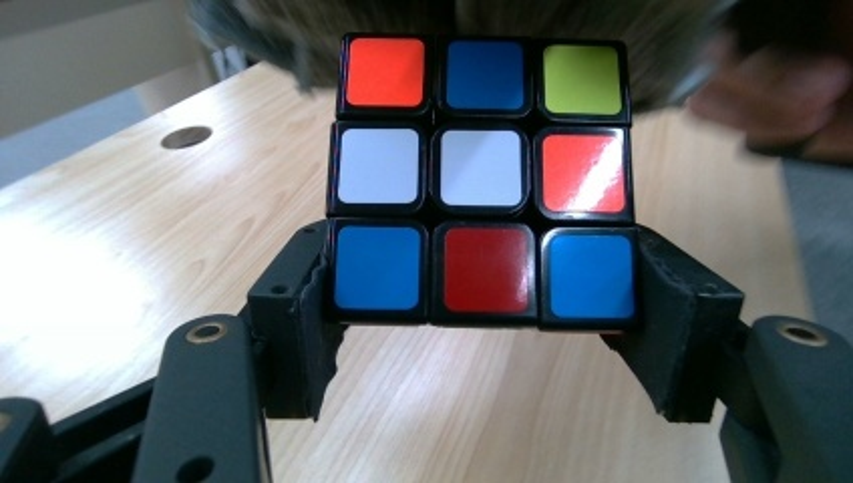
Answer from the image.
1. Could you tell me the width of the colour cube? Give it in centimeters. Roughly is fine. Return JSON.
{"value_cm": 6}
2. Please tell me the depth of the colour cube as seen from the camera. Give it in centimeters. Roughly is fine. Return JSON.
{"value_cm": 9}
